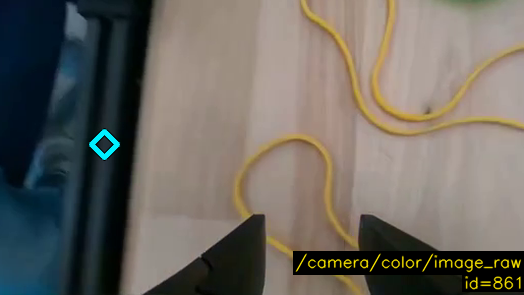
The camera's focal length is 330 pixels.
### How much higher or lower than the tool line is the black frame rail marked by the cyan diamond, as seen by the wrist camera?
1.9 cm up

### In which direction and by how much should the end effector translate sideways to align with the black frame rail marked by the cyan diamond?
8.6 cm left

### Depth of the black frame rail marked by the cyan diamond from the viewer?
13.7 cm

